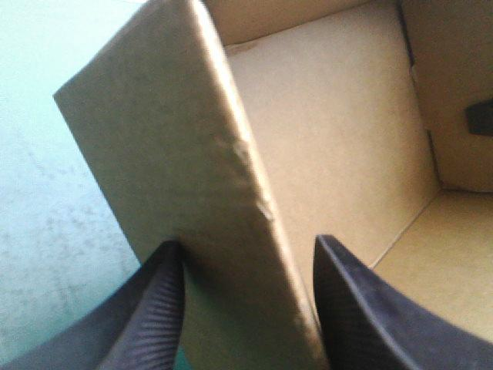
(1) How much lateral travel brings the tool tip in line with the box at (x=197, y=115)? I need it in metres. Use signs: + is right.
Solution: -0.013
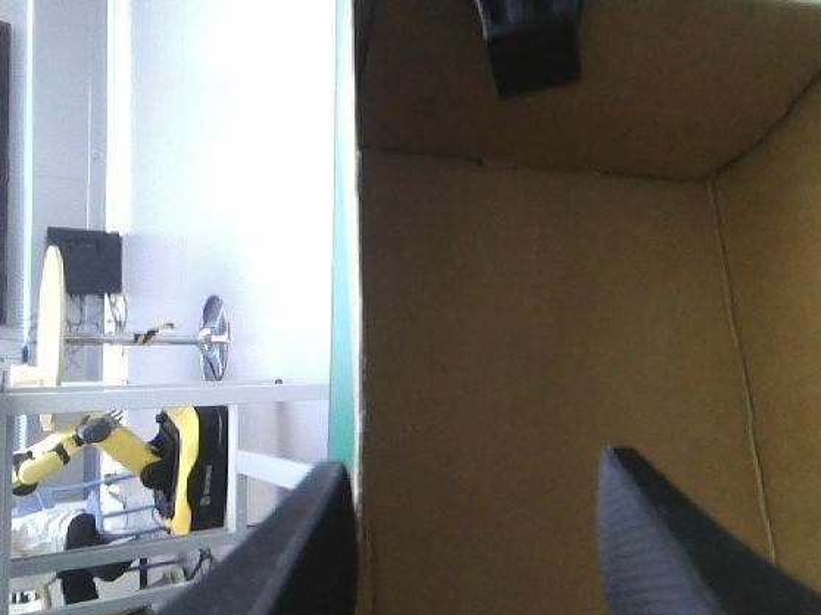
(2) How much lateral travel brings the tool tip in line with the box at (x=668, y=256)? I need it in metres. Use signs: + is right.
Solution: 0.066
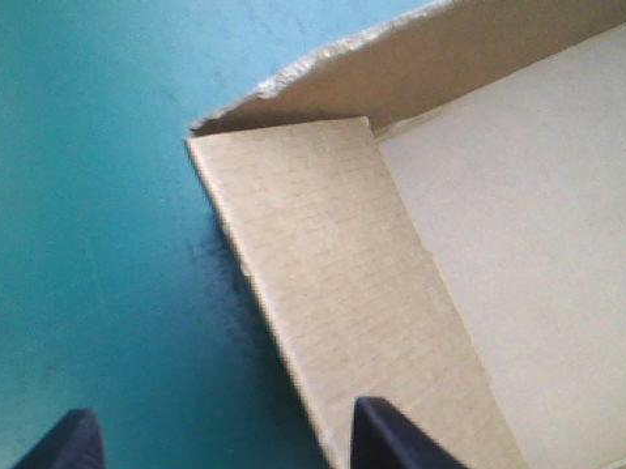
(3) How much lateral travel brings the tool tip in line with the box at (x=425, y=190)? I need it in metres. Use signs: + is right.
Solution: 0.098
